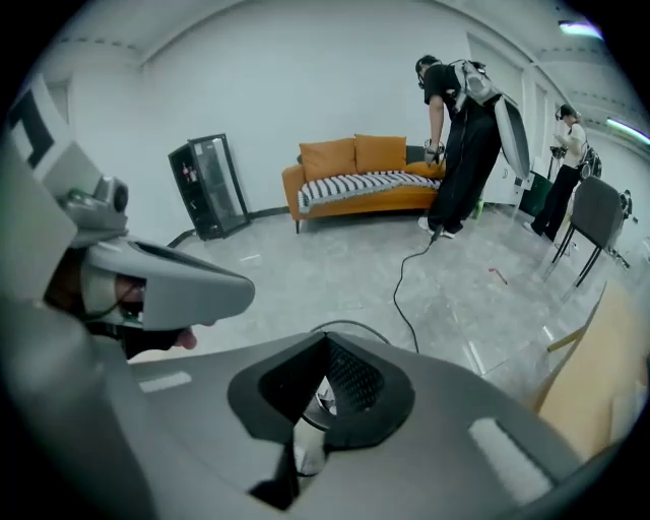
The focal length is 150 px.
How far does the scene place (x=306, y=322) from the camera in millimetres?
645

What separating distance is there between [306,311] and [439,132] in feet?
4.432

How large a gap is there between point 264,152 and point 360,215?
3.968ft

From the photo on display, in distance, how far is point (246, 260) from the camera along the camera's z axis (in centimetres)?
109.6

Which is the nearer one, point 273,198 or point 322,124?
point 322,124

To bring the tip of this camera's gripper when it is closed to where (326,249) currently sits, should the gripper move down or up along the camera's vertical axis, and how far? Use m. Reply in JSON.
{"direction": "up", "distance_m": 0.115}

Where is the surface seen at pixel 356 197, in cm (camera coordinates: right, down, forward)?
(21.2, -44.0, 106.0)

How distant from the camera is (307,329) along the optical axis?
61.6 centimetres

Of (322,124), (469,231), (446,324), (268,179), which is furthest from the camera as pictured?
(268,179)

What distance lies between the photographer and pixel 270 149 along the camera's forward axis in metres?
1.354

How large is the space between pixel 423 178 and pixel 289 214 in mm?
1401

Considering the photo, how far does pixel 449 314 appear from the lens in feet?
1.838

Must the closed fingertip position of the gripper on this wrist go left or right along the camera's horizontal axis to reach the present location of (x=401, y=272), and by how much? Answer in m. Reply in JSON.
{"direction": "right", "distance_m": 0.419}

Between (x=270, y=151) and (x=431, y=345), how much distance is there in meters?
1.976

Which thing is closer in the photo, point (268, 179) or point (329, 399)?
point (329, 399)

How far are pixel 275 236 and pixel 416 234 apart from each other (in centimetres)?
120.0

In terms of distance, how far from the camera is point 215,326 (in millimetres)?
648

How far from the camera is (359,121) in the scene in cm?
120.9

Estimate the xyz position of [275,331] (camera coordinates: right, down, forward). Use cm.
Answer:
(-22.9, 32.4, 62.0)

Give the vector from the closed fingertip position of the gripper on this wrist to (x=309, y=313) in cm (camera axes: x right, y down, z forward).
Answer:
(-7.9, 20.2, 57.5)

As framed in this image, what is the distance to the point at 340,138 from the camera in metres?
1.321

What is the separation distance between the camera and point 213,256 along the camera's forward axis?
122.3 cm

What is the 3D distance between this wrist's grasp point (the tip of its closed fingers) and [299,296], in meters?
0.693

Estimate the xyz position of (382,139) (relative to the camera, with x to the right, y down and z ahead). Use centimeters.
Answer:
(50.2, -109.2, 116.3)

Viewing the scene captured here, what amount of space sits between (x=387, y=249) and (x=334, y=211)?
0.479 meters

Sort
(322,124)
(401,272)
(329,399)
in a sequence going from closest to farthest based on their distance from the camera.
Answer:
(329,399) < (401,272) < (322,124)
